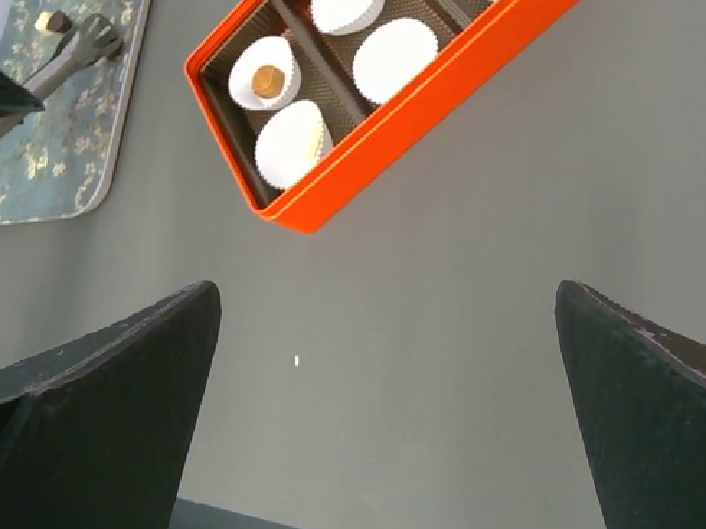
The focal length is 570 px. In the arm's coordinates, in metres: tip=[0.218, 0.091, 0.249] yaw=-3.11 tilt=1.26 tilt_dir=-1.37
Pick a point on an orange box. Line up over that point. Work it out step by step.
Orange box: pixel (481, 36)
Spot straight below the gripper: (573, 365)
Offset right in the image ≈ -0.028 m
Offset up in the image ≈ 0.217 m
Image right, in the arm's axes = (cos(yaw), sin(yaw)) = (cos(-3.11), sin(-3.11)) = (-1.000, -0.032)
Image up, in the arm's axes = (-sin(yaw), cos(yaw)) = (0.032, -1.000)
Move = offset right * image right + offset up * image up = -0.028 * (-1.000, -0.032) + 0.217 * (0.032, -1.000) = (0.035, -0.216) m
Target = tip + move = (0.218, 0.091) + (0.035, -0.216) = (0.253, -0.125) m
Distance to move = sqrt(0.035^2 + (-0.216)^2) = 0.219 m
Lined up before the move (within 0.02 m)? 0.219 >= 0.02, so no
